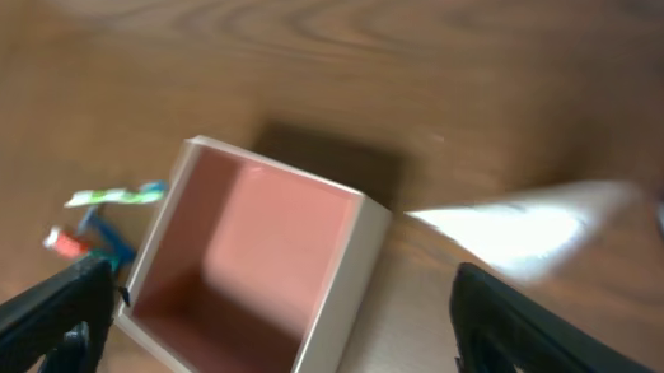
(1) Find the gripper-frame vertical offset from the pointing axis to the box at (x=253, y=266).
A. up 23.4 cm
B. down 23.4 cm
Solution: B. down 23.4 cm
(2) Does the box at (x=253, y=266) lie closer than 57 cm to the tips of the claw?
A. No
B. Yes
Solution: B. Yes
